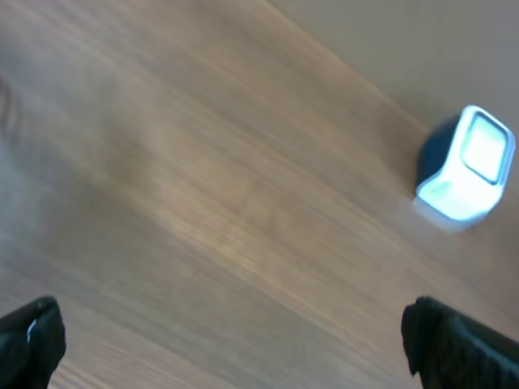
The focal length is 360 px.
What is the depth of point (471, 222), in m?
0.51
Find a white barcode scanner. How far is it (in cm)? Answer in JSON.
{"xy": [468, 149], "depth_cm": 44.6}
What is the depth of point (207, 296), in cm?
29.8
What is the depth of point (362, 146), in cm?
47.4
